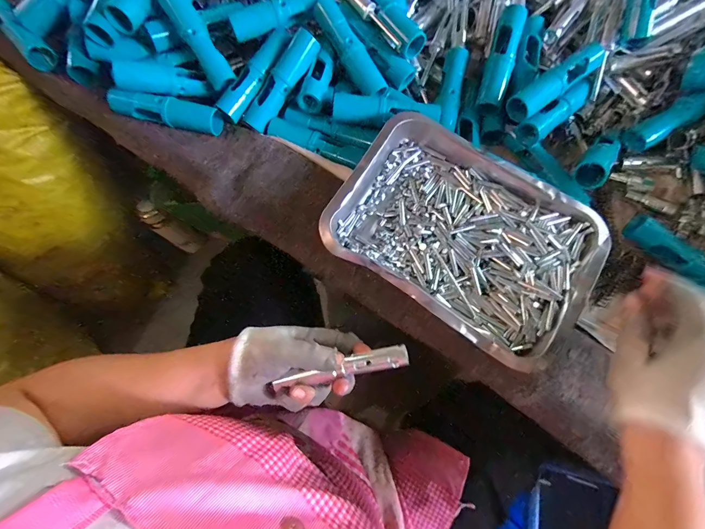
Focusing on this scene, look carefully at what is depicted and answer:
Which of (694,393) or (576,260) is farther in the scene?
(576,260)

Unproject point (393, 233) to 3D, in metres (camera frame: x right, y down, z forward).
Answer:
(0.043, -0.032, 0.339)

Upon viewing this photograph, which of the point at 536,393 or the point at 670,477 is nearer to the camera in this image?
the point at 670,477

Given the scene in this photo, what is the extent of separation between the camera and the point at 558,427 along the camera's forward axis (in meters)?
0.326

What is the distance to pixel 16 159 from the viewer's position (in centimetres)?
52.7

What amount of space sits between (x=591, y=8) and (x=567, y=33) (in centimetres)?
3.6

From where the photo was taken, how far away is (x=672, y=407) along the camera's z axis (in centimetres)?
22.4

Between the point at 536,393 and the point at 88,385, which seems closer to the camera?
the point at 88,385

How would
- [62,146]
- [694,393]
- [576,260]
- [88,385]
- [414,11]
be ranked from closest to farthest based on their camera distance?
[694,393] → [88,385] → [576,260] → [414,11] → [62,146]

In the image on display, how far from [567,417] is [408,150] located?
0.315 meters

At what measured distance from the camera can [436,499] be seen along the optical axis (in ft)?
1.344

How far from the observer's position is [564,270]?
0.318 m

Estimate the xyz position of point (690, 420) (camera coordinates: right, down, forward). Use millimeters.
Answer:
(226, 104, 217)

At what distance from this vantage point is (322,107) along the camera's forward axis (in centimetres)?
36.7

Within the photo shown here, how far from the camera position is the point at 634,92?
1.266ft

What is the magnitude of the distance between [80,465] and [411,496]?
0.374 m

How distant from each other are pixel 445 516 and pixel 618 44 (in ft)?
1.980

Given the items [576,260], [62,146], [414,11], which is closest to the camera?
[576,260]

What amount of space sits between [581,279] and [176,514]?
0.374 m

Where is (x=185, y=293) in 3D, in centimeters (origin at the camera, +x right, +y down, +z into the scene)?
(-49.4, 8.6, 95.8)

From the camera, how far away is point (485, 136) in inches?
15.74

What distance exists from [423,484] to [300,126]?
474 mm

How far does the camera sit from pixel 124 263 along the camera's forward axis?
801 mm
